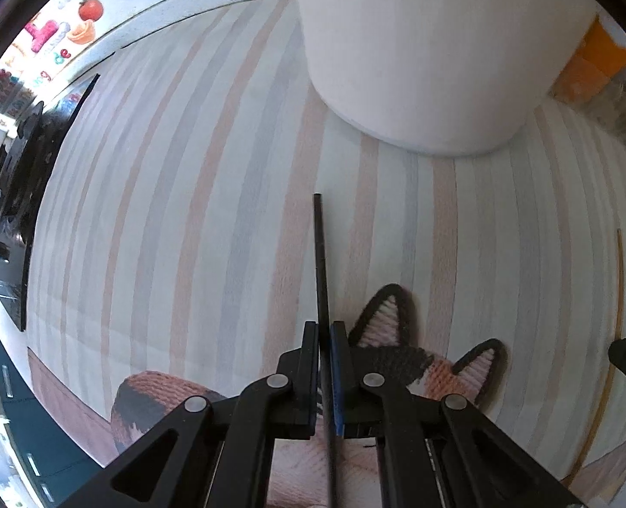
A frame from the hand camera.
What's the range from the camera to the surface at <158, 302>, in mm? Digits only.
153

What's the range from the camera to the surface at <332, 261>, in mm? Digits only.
144

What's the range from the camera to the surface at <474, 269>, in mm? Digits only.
133

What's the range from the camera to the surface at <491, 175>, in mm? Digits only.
140

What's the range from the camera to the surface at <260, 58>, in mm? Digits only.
179

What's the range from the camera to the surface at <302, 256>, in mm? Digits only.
146

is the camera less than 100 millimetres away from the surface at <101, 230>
no

